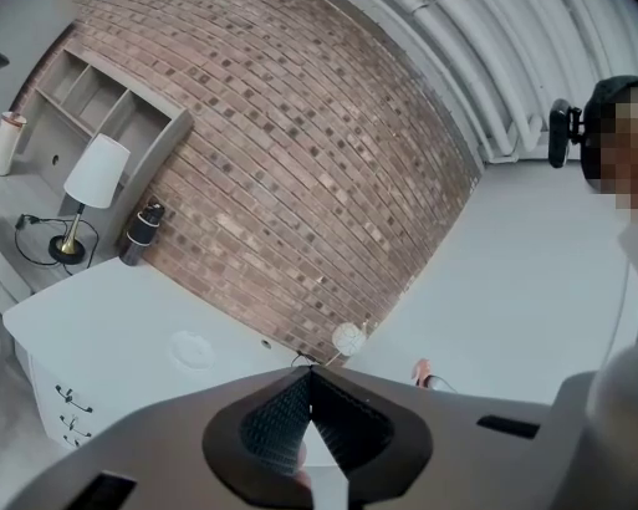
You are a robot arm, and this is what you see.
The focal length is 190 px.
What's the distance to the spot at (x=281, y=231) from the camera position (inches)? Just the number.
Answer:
31.3
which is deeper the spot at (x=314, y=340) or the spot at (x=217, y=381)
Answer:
spot at (x=314, y=340)
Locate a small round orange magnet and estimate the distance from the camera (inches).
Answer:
not in the image
